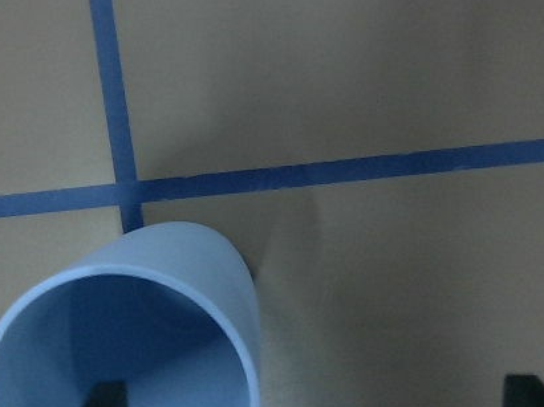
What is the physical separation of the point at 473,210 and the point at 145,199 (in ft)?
0.447

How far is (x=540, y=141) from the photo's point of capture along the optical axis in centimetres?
24.7

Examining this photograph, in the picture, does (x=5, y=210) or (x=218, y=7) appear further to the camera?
(x=5, y=210)

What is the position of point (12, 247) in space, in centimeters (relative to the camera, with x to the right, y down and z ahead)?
(-11.3, 1.9, 26.8)

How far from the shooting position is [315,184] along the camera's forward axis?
0.256 meters

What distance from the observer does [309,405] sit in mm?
275

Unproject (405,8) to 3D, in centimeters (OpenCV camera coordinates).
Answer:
(5.2, -7.7, 23.9)

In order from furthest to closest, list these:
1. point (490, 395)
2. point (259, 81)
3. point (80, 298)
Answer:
1. point (490, 395)
2. point (259, 81)
3. point (80, 298)

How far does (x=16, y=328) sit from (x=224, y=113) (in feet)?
0.386

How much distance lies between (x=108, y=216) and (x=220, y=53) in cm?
8.4

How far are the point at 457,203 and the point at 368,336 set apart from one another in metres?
0.068

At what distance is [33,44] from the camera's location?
0.248 m

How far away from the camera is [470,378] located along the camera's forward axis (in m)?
0.268

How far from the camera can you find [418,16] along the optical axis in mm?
239

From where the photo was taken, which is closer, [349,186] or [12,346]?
[12,346]

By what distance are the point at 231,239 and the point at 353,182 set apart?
0.057 meters

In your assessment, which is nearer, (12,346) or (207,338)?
(12,346)

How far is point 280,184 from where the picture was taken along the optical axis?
25.6 centimetres

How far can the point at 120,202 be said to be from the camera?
26.1 centimetres

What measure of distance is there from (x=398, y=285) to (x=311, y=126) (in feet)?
0.252

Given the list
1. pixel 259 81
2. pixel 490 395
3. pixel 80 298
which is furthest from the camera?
pixel 490 395

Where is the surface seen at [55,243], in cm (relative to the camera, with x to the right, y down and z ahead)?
(-9.4, 1.7, 26.6)

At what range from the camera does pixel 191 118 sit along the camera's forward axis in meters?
0.252
